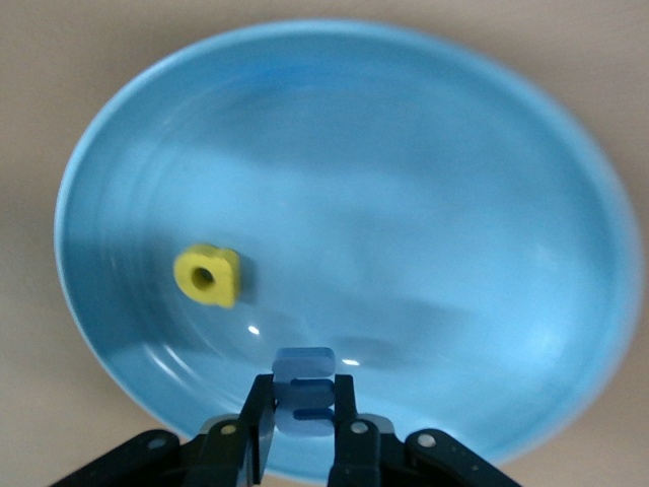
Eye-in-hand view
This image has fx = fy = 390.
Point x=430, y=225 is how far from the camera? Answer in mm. About 135 mm.
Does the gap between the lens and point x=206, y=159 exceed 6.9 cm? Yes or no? Yes.
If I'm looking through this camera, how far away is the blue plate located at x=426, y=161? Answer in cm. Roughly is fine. Looks like 12 cm.
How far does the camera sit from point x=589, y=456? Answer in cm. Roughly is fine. Roughly 20 cm.
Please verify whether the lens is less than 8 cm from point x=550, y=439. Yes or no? No.
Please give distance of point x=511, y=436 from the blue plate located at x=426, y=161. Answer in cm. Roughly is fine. ~12 cm
